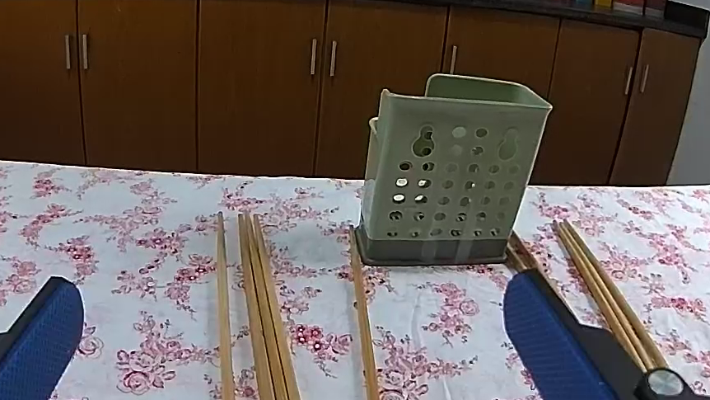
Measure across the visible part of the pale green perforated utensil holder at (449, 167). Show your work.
Real size ~ 15.7 cm
Edges: (441, 263), (465, 76)
Apparent size = sqrt((465 - 441)**2 + (263 - 76)**2) = 189 px
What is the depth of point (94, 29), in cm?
146.5
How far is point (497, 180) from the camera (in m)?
0.380
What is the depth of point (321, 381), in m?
0.283
